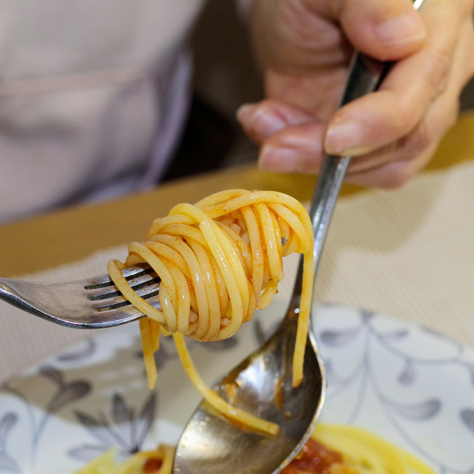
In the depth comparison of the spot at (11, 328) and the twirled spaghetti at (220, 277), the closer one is the twirled spaghetti at (220, 277).
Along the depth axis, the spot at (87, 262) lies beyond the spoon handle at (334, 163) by 2.9 inches.
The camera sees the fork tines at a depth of 10.3 inches.
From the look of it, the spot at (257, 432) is 11.6 inches from the camera.
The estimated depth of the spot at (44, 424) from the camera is 12.1 inches.
